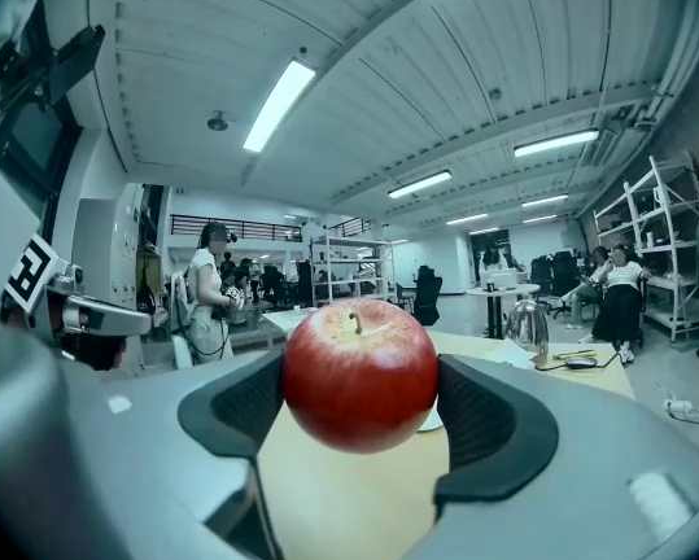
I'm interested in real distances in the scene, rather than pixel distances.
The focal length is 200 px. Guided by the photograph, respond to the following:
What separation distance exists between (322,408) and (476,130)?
3088 mm

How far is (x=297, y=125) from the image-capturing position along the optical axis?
5.989ft

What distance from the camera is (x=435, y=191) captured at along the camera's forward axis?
3.84 meters

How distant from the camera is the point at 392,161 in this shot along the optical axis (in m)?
2.69

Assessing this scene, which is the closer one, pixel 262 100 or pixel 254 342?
pixel 262 100

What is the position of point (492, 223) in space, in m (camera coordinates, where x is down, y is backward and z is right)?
(-1.473, -4.407, 3.876)

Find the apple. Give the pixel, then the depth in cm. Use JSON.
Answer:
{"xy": [361, 375], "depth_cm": 6.4}

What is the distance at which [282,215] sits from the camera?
22.839 feet

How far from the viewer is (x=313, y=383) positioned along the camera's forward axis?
0.07 m

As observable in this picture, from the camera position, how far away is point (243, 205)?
21.804 feet

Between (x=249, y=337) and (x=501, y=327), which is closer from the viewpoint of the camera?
(x=501, y=327)

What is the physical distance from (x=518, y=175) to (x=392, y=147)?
109.83 inches

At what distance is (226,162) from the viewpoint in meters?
2.36

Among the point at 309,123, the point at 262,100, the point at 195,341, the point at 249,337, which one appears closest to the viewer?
the point at 195,341

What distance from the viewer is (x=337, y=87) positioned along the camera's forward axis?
134.2 centimetres

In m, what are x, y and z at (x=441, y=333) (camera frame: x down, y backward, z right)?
(0.289, -0.953, 0.476)

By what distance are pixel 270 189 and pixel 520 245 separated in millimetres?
6104

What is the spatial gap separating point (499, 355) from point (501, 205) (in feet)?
18.08
